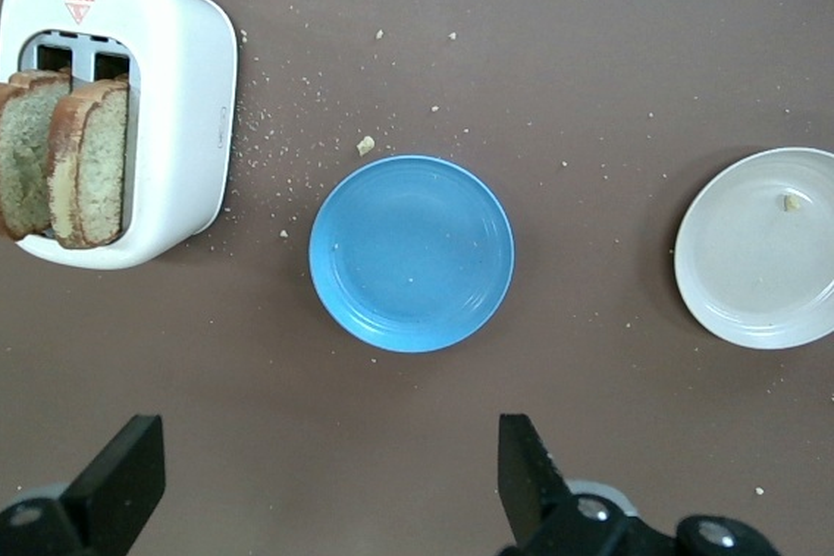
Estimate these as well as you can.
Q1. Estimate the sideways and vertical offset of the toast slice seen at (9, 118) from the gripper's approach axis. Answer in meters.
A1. Go 0.210 m left and 0.103 m up.

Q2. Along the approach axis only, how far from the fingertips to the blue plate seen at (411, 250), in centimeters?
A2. Close to 40.6 cm.

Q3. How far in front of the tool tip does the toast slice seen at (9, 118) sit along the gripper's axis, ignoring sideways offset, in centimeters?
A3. Roughly 19.0 cm ahead of the tips.

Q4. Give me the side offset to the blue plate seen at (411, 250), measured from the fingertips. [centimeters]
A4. I'd say 5.2 cm right.

